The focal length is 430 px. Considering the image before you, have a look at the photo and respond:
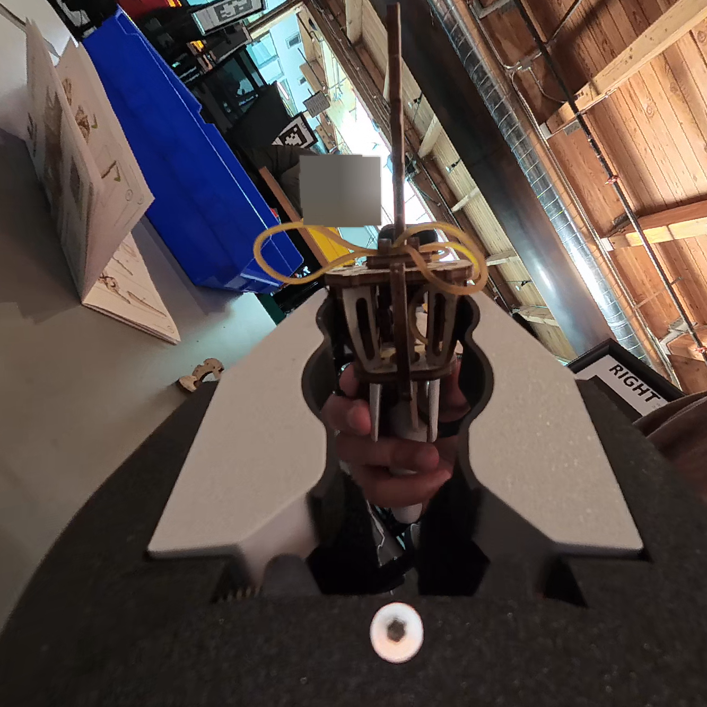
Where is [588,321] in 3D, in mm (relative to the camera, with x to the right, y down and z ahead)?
(2502, -353, 4234)

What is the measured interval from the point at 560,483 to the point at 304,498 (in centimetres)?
4.2

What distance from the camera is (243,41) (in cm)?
293.7

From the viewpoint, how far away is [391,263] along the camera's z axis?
0.120 meters

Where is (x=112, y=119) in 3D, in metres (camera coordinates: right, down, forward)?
(-0.143, -0.142, 0.270)

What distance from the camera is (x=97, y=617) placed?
0.198ft

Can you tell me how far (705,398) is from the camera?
14.38 inches

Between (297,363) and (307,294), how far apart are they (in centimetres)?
268.9

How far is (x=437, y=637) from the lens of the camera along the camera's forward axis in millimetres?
50

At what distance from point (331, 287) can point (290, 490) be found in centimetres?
6.8

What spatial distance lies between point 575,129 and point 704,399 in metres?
4.297

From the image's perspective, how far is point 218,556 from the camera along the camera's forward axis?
6.6cm

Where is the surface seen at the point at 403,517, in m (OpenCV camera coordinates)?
(0.034, 0.102, 0.272)

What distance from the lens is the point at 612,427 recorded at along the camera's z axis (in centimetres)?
7.8

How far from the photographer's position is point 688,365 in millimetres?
3916

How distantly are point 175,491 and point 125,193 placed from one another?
0.749ft

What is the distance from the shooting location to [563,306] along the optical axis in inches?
168.51

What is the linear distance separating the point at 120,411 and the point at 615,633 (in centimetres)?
26.4
